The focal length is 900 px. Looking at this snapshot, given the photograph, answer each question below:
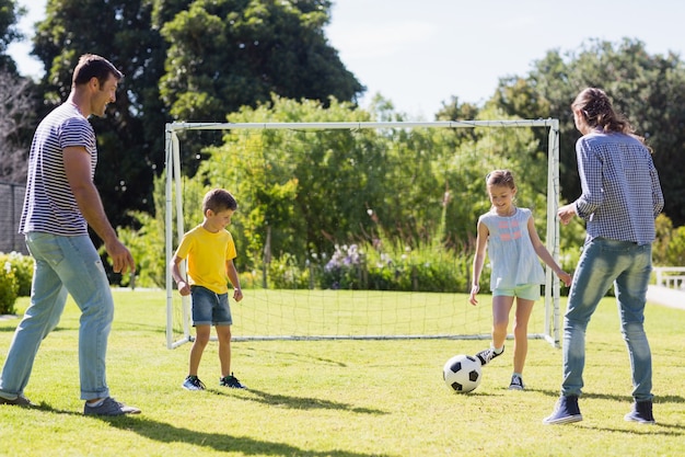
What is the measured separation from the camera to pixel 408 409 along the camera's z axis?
531cm

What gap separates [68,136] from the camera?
4754 mm

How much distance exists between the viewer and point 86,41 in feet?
99.1

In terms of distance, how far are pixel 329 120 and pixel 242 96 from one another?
4722 mm

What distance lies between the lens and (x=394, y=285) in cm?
1719

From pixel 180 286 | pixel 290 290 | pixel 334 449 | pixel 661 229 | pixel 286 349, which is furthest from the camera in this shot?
pixel 661 229

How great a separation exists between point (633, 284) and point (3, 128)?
1095 inches

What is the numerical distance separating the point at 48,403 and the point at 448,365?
251cm

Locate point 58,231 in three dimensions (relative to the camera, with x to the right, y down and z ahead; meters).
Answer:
(-1.51, 0.02, 4.81)

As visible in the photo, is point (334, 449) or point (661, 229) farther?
point (661, 229)

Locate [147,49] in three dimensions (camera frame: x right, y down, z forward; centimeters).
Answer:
(-659, -602, 3044)

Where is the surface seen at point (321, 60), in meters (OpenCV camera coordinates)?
(-0.68, -5.33, 28.72)

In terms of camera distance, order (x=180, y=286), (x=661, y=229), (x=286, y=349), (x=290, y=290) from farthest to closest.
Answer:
(x=661, y=229) > (x=290, y=290) > (x=286, y=349) > (x=180, y=286)

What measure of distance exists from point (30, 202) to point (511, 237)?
3.26 meters

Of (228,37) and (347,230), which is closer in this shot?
(347,230)

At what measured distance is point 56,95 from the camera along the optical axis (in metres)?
30.2

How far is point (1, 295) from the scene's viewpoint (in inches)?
483

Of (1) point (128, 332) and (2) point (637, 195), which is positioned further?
(1) point (128, 332)

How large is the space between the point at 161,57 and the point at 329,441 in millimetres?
27131

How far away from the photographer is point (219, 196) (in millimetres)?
5984

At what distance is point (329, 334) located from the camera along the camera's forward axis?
404 inches

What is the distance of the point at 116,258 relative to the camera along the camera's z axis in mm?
4609

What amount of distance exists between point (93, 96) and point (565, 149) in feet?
95.0
